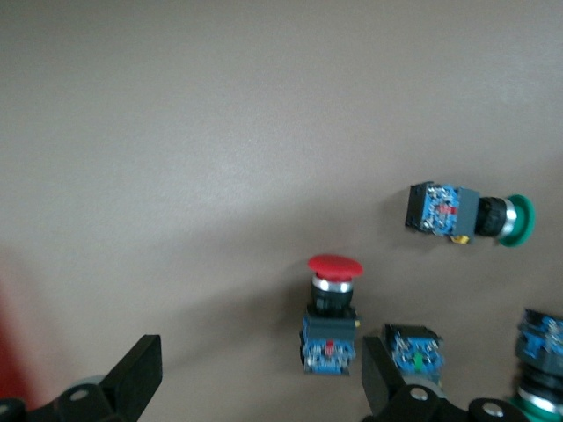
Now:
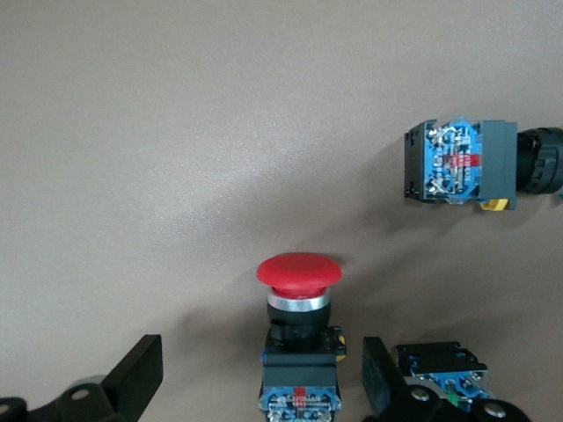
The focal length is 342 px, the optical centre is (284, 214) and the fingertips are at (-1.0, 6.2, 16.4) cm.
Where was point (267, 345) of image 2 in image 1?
[310, 312]
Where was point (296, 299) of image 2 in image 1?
[335, 283]
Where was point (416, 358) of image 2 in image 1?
[398, 330]
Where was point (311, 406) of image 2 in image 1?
[336, 354]
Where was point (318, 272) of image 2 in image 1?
[348, 267]
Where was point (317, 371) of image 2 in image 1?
[342, 331]
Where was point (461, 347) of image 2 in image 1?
[427, 329]
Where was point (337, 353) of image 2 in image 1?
[355, 321]
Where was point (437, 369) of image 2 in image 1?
[412, 336]
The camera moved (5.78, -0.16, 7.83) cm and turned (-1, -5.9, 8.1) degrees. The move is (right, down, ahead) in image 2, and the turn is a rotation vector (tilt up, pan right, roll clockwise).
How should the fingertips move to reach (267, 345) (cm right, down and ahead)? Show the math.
Same point in image 1: (310, 312)
Lens distortion: small
Without the rotation = (310, 312) rotated by (1, 5.9, -8.1) degrees = (359, 300)
Shift in x = 359 - 267 = 92 px
Pixels from centre = 359 - 284 = 75 px
Depth = (focal length * move right - pixels from centre * move ahead) / shift = (342 * 5.78 - 75 * 7.83) / 92 = (1976.76 - 587.25) / 92 = 1389.51 / 92 = 15.1 cm
Right of the camera = (x - centre x) * depth / focal length = (267 - 284) * 15.1 / 342 = -0.8 cm
Down from the camera = (y - centre y) * depth / focal length = (345 - 214) * 15.1 / 342 = 5.8 cm
From the fingertips = (right, down, depth) - fingertips = (-0.8, 5.8, 15.1) - (-1.0, 6.2, 16.4) = (0.2, -0.4, -1.3) cm
Between the fingers? yes
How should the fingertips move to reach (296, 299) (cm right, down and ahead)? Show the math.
Same point in image 1: (335, 283)
Lens distortion: small
Without the rotation = (335, 283) rotated by (1, 5.9, -8.1) degrees = (380, 268)
Shift in x = 380 - 296 = 84 px
Pixels from centre = 380 - 284 = 96 px
Depth = (focal length * move right - pixels from centre * move ahead) / shift = (342 * 5.78 - 96 * 7.83) / 84 = (1976.76 - 751.68) / 84 = 1225.08 / 84 = 14.6 cm
Right of the camera = (x - centre x) * depth / focal length = (296 - 284) * 14.6 / 342 = 0.5 cm
Down from the camera = (y - centre y) * depth / focal length = (299 - 214) * 14.6 / 342 = 3.6 cm
From the fingertips = (right, down, depth) - fingertips = (0.5, 3.6, 14.6) - (-1.0, 6.2, 16.4) = (1.5, -2.6, -1.8) cm
Between the fingers? no
